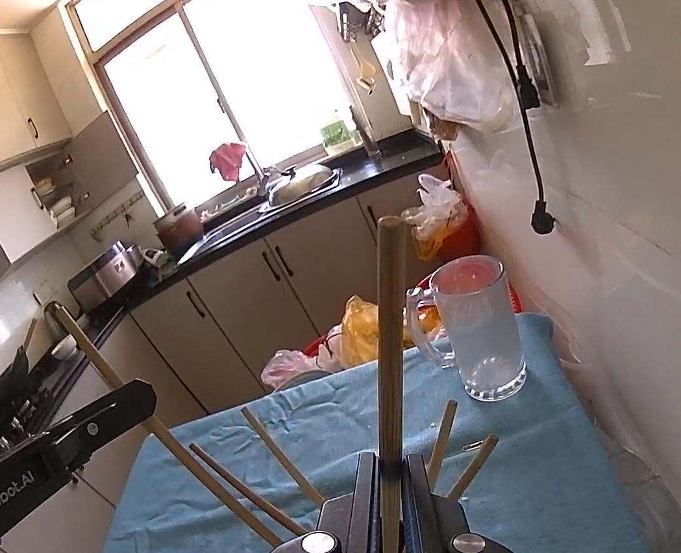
Operator: Please tell me whether the spot at (561, 352) or the spot at (136, 358) is farther from the camera.
Robot: the spot at (136, 358)
Operator: From the spot at (319, 341), how far is the spot at (647, 361)?
Robot: 0.78 m
Operator: is the spot at (243, 141) more distant from the lens than the spot at (647, 361)
Yes or no?
Robot: yes
Operator: Could you work out the distance between the spot at (561, 352) and the spot at (271, 284)?
Robot: 1.11 m
Operator: Tell me: the spot at (269, 34) or the spot at (319, 341), which is nearer the camera?
Robot: the spot at (319, 341)
